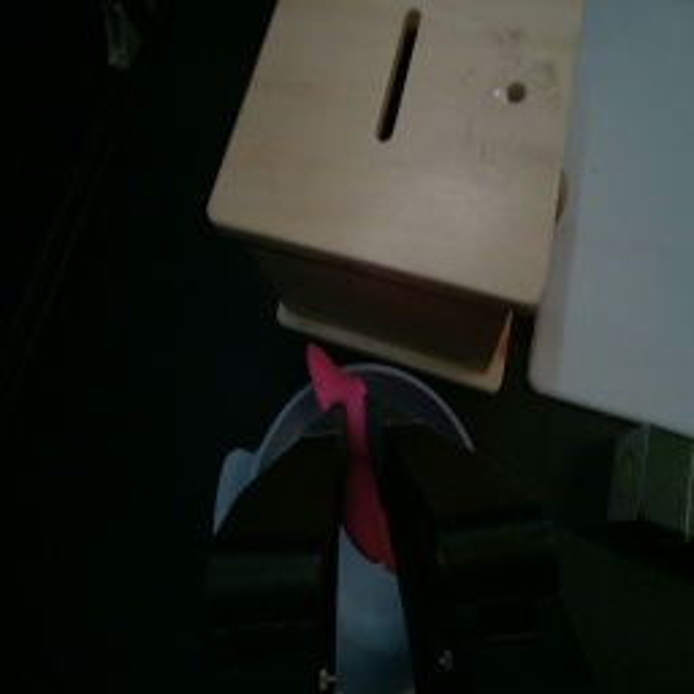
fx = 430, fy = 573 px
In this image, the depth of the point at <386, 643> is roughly 0.246 m.
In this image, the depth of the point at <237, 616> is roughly 0.070 m.
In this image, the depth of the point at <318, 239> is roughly 0.191 m.
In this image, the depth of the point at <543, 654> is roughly 0.065 m.
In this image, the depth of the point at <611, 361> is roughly 0.262 m.
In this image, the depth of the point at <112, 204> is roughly 0.376 m.
